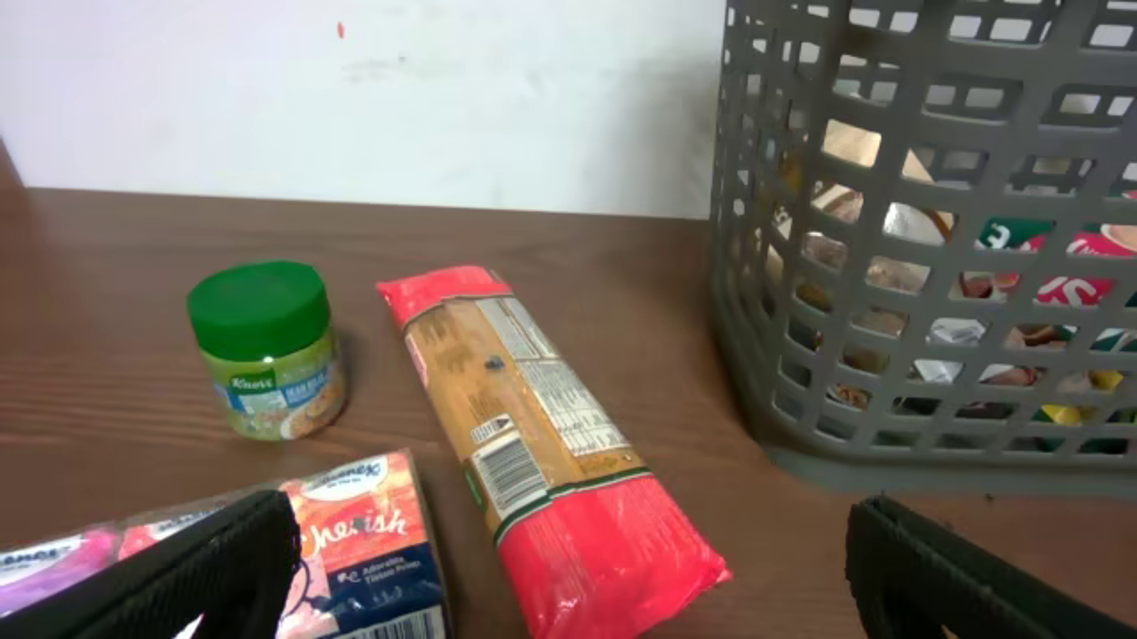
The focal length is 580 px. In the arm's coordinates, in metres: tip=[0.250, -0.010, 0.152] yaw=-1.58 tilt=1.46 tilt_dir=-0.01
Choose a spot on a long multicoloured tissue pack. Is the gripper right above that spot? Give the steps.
Long multicoloured tissue pack: at (368, 593)
Going straight down, the gripper lands: below the image
Error right in the image ≈ -0.064 m
Error up in the image ≈ 0.054 m
Image right, in the arm's axes = (cos(yaw), sin(yaw)) = (cos(-1.58), sin(-1.58)) = (-0.009, -1.000)
Image up, in the arm's axes = (-sin(yaw), cos(yaw)) = (1.000, -0.009)
Move = error right × image right + error up × image up = -0.064 × (-0.009, -1.000) + 0.054 × (1.000, -0.009) = (0.055, 0.064) m
New position = tip + move = (0.250, -0.010) + (0.055, 0.064) = (0.305, 0.054) m
Length of the move = √(0.055² + 0.064²) = 0.084 m
Lined up (within 0.02 m)? 0.084 ≥ 0.02, so no
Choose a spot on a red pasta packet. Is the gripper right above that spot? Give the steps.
Red pasta packet: at (610, 560)
Going straight down, the gripper lands: below the image
Error right in the image ≈ 0.024 m
Error up in the image ≈ 0.085 m
Image right, in the arm's axes = (cos(yaw), sin(yaw)) = (cos(-1.58), sin(-1.58)) = (-0.009, -1.000)
Image up, in the arm's axes = (-sin(yaw), cos(yaw)) = (1.000, -0.009)
Move = error right × image right + error up × image up = 0.024 × (-0.009, -1.000) + 0.085 × (1.000, -0.009) = (0.085, -0.025) m
New position = tip + move = (0.250, -0.010) + (0.085, -0.025) = (0.335, -0.035) m
Length of the move = √(0.085² + (-0.025)²) = 0.089 m
Lined up (within 0.02 m)? 0.089 ≥ 0.02, so no
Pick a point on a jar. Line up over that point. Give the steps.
Jar: at (258, 302)
Going straight down, the gripper lands: below the image
Error right in the image ≈ -0.155 m
Error up in the image ≈ 0.187 m
Image right, in the arm's axes = (cos(yaw), sin(yaw)) = (cos(-1.58), sin(-1.58)) = (-0.009, -1.000)
Image up, in the arm's axes = (-sin(yaw), cos(yaw)) = (1.000, -0.009)
Move = error right × image right + error up × image up = -0.155 × (-0.009, -1.000) + 0.187 × (1.000, -0.009) = (0.188, 0.153) m
New position = tip + move = (0.250, -0.010) + (0.188, 0.153) = (0.438, 0.143) m
Length of the move = √(0.188² + 0.153²) = 0.242 m
Lined up before moving (within 0.02 m)? 0.242 ≥ 0.02, so no
